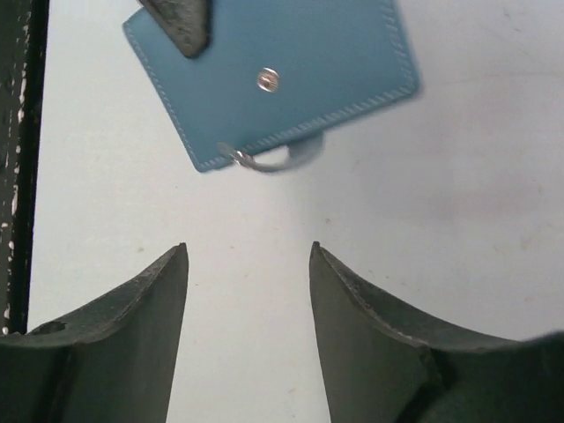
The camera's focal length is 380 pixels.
Q: Depth-wise, pixel (460, 61) or pixel (141, 364): which comes first?
A: pixel (141, 364)
Q: Ranking pixel (256, 196) and pixel (563, 91) by distance from the camera, which comes out farther?
A: pixel (563, 91)
Q: is the camera less than 600 millimetres away from pixel (478, 166)
(Y/N)
A: Y
Q: Is pixel (515, 187) farther from the camera than pixel (151, 255), or is it the other way around?
A: pixel (515, 187)
Q: distance pixel (563, 91) and pixel (478, 166)
Use mm. Digits only.
A: 130
